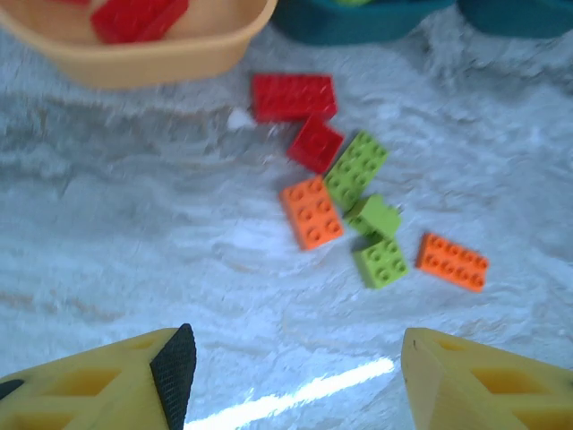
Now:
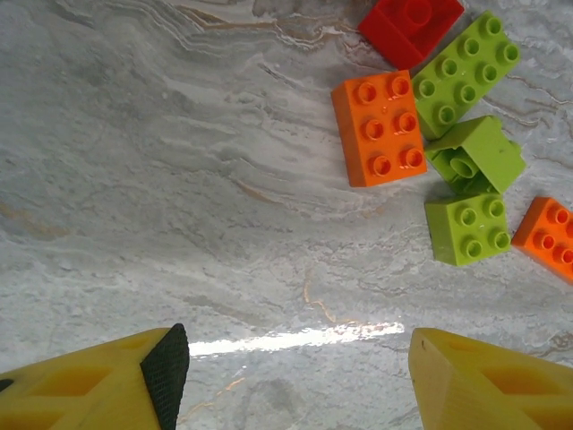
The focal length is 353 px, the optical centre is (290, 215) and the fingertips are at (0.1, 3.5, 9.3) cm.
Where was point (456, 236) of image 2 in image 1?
[372, 269]
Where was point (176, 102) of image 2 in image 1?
[182, 219]
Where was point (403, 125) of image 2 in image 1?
[323, 208]
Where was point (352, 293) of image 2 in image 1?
[316, 321]
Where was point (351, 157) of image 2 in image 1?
[297, 232]
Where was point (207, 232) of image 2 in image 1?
[213, 297]
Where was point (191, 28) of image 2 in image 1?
[185, 172]
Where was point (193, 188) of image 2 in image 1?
[200, 270]
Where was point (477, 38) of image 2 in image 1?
[359, 147]
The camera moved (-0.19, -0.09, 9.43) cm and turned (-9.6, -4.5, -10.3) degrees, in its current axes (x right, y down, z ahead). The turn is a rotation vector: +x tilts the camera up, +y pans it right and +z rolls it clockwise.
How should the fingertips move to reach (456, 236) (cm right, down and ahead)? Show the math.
Match in image 1: (372, 269)
Lens distortion: small
Without the rotation = (372, 269) rotated by (9.6, 4.5, 10.3) degrees = (394, 227)
Parallax in x = 394 - 456 = -62 px
Pixels from centre = 394 - 290 = 104 px
Depth = (focal length · move right - pixels from centre · move ahead) / parallax = (353 · (-0.19) - 104 · 9.43) / (-62) = (-67.07 - 980.72) / (-62) = -1047.79 / (-62) = 16.9 cm
Right of the camera = (x - centre x) · depth / focal length = (456 - 290) · 16.9 / 353 = 7.9 cm
Down from the camera = (y - centre y) · depth / focal length = (236 - 215) · 16.9 / 353 = 1.0 cm
From the fingertips = (right, down, depth) - fingertips = (7.9, 1.0, 16.9) - (0.1, 3.5, 9.3) = (7.8, -2.5, 7.6) cm
Between the fingers? no
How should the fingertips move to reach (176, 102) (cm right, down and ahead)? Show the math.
Match in image 1: (182, 219)
Lens distortion: small
Without the rotation = (182, 219) rotated by (9.6, 4.5, 10.3) degrees = (216, 143)
Parallax in y = 143 - 102 = 41 px
Pixels from centre = 143 - 215 = -72 px
Depth = (focal length · move down - pixels from centre · move ahead) / parallax = (353 · (-0.09) - (-72) · 9.43) / 41 = (-31.77 - (-678.96)) / 41 = 647.19 / 41 = 15.8 cm
Right of the camera = (x - centre x) · depth / focal length = (176 - 290) · 15.8 / 353 = -5.1 cm
Down from the camera = (y - centre y) · depth / focal length = (102 - 215) · 15.8 / 353 = -5.1 cm
From the fingertips = (right, down, depth) - fingertips = (-5.1, -5.1, 15.8) - (0.1, 3.5, 9.3) = (-5.2, -8.6, 6.5) cm
Between the fingers? no
